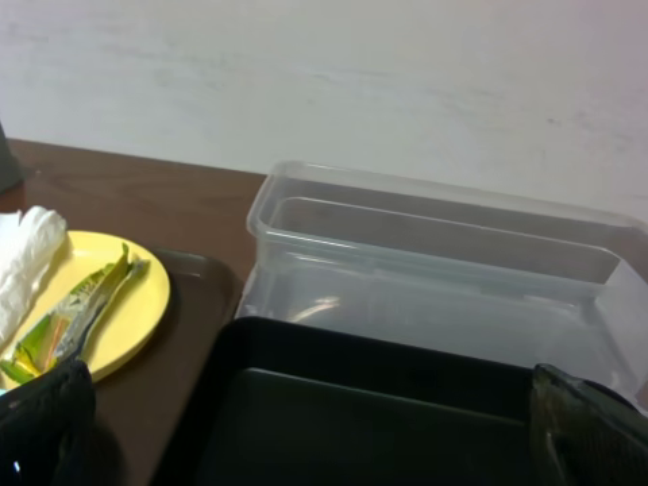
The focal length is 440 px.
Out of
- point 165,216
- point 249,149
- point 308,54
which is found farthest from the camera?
point 249,149

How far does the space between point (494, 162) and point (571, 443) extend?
56.9 cm

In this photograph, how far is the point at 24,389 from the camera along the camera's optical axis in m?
0.075

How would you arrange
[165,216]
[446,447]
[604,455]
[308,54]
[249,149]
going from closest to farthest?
[604,455] → [446,447] → [165,216] → [308,54] → [249,149]

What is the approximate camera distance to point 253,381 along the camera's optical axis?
0.988 ft

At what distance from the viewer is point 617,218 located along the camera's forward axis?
1.265 feet

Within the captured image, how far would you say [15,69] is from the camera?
552 millimetres

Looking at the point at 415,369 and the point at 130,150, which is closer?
the point at 415,369

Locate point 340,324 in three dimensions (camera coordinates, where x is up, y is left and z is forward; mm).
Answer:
(-63, -13, 342)

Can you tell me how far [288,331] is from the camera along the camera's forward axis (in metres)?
0.296

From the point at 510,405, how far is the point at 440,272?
104 millimetres

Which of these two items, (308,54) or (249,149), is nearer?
(308,54)

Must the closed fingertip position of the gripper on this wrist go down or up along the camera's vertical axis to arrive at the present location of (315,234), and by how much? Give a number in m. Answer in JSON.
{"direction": "up", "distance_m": 0.043}

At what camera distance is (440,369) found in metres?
0.295

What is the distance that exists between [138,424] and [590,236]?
38.6cm

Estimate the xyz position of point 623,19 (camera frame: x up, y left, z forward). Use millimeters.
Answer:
(256, -341, 511)

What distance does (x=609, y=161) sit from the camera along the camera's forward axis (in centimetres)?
59.5

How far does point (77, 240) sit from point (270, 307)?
0.186 meters

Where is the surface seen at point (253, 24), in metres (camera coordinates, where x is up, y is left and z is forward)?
(0.263, 0.086, 0.522)

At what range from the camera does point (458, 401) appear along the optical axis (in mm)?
306

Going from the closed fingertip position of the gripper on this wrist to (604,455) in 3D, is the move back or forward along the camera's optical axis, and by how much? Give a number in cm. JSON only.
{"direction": "back", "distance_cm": 2.1}

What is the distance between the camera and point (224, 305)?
360mm

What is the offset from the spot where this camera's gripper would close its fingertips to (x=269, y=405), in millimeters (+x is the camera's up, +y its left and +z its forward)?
(-72, 31, 191)

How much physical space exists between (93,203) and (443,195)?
37.6 cm

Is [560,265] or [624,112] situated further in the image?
[624,112]

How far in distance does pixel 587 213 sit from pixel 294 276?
0.267m

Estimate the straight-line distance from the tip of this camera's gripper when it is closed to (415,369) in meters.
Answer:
0.218
